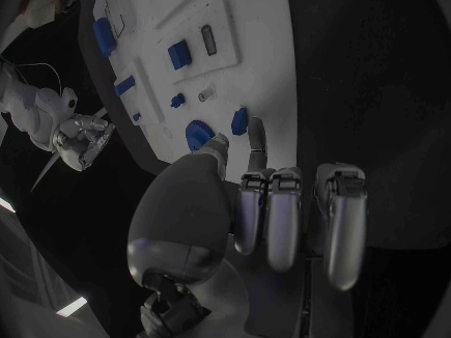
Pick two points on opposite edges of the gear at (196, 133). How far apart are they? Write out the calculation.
Actual size ~ 4.3 cm
Opposite edges: (187, 142), (208, 124)
Size in the image = sqrt((208 - 187)**2 + (142 - 124)**2) = 28 px
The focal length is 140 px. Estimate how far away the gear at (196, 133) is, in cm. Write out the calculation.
Distance from the camera = focal length * actual size / size in the image = 140 * 4.3 / 28 = 21.5 cm
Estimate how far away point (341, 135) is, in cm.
11.9
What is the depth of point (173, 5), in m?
0.110
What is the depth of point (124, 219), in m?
1.257
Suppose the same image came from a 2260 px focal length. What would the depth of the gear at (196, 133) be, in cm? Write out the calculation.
Distance from the camera = focal length * actual size / size in the image = 2260 * 4.3 / 28 = 347.1 cm
